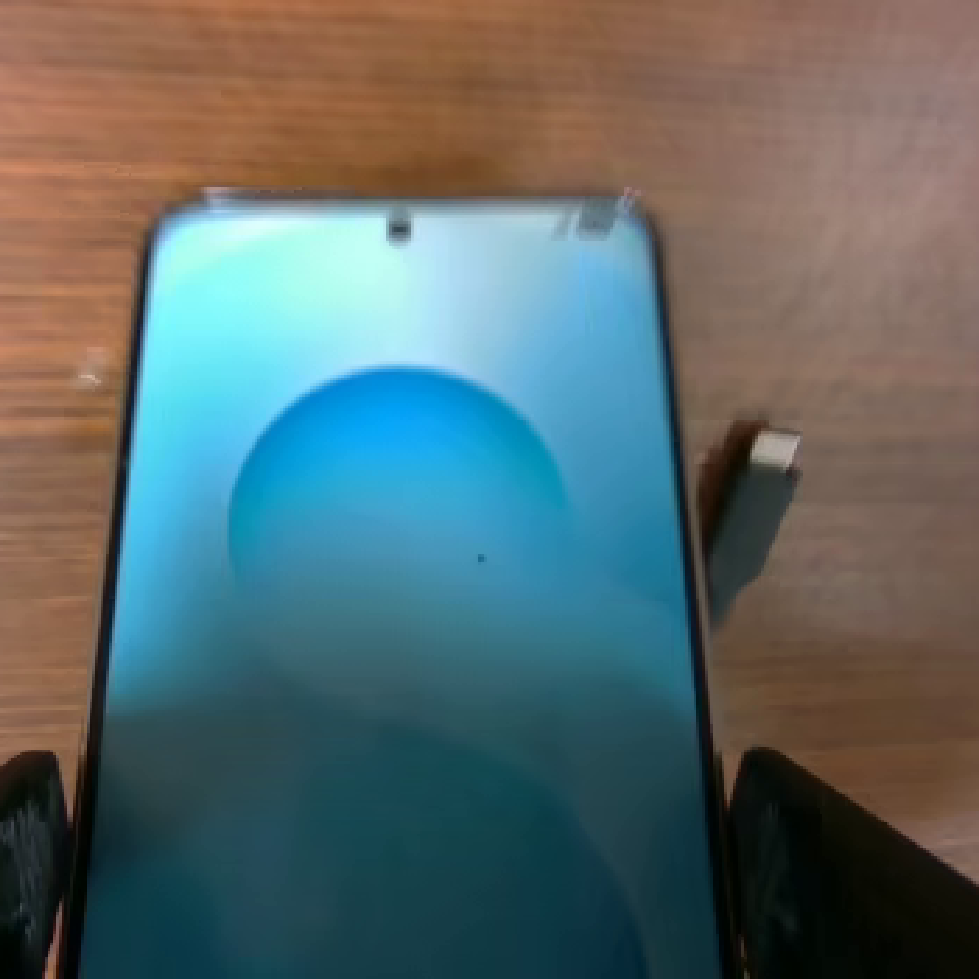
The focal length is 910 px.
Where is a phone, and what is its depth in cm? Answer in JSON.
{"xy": [401, 535], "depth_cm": 8.6}
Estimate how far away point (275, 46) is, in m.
0.122
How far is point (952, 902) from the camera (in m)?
0.063
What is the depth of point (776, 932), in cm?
8.4
